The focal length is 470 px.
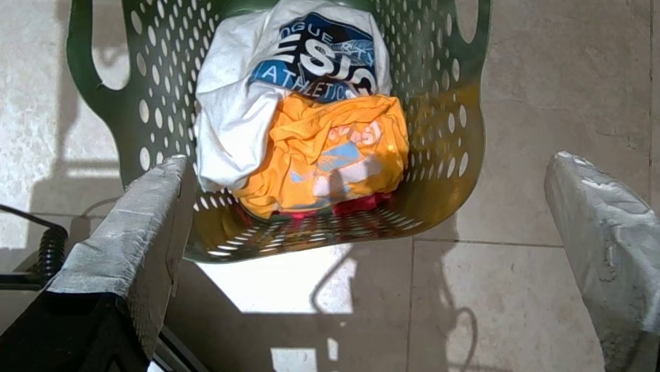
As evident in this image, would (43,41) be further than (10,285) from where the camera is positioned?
Yes

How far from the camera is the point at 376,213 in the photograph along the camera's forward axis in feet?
1.757

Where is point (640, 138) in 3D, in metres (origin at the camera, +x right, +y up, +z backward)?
(0.439, 0.067, -0.660)

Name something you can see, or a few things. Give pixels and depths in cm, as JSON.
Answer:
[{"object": "basket", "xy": [156, 47], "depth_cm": 43.6}]

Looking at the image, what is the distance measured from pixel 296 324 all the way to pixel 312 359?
51 millimetres

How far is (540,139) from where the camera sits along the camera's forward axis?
0.658m

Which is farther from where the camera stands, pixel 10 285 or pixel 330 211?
pixel 330 211

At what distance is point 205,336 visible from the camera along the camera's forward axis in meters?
0.639

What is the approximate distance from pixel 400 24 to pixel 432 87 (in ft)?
0.420

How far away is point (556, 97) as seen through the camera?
2.169ft

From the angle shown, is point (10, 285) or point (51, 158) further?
point (51, 158)

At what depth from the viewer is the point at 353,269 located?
2.123ft

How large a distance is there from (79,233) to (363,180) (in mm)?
408

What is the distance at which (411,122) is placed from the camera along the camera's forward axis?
1.789 feet

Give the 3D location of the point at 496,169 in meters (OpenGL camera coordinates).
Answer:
(0.232, 0.023, -0.656)

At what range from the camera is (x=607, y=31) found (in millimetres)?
664

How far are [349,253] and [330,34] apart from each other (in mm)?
290

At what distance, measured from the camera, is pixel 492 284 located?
647 mm
